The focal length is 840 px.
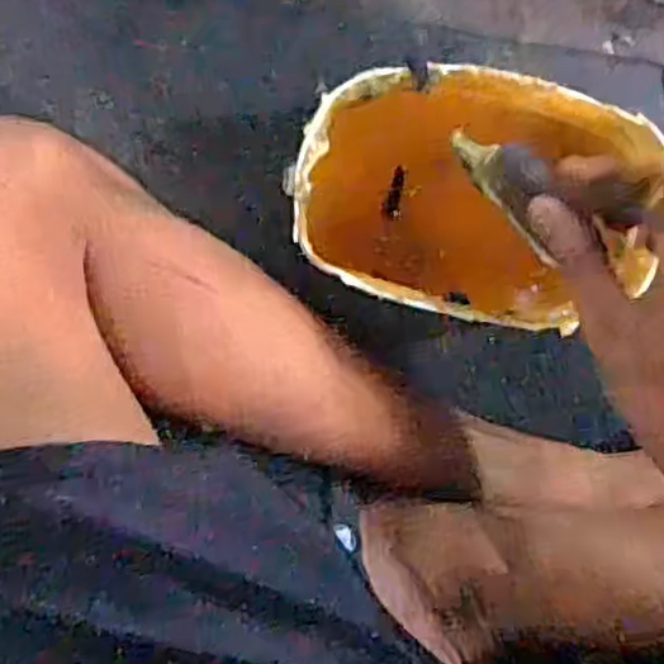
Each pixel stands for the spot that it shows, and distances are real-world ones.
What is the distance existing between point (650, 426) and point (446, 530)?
0.153m

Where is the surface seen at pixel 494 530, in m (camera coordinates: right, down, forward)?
(0.089, 0.105, 0.469)

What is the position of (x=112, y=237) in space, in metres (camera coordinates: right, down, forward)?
(-0.105, -0.047, 0.414)

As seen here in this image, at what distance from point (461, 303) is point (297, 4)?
220 mm

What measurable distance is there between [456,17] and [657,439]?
0.300m

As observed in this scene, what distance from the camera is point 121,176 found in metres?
0.448

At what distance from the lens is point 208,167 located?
516mm

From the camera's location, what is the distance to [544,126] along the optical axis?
426 mm

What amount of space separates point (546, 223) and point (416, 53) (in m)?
0.198

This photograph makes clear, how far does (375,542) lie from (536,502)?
9.3 cm

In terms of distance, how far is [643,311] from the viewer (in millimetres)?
345

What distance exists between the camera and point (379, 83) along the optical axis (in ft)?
1.351

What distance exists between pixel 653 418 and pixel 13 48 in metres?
0.399

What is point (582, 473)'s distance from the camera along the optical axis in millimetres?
484

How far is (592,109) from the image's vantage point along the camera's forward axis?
0.419 m

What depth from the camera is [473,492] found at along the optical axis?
1.569 ft

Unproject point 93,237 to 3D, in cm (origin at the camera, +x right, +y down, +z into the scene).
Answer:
(-11.2, -4.6, 40.9)

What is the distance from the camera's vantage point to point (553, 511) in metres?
0.472
